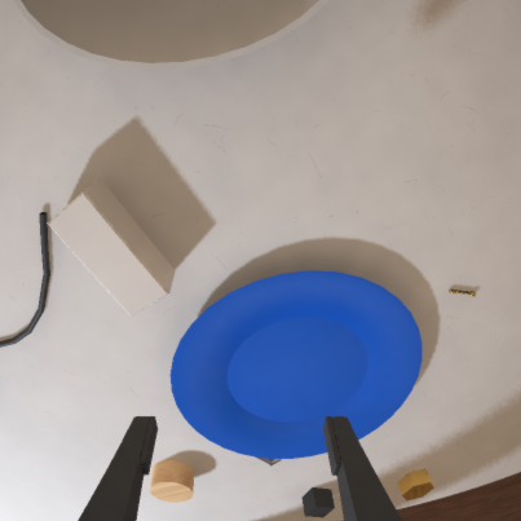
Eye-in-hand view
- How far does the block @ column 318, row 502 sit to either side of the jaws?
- 9.0 cm to the right
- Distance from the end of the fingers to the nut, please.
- 36.4 cm
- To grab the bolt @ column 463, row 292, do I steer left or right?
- right
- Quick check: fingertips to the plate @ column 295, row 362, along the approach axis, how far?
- 12.9 cm
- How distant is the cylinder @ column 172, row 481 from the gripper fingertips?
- 24.9 cm
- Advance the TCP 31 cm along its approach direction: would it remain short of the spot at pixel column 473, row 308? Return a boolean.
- false
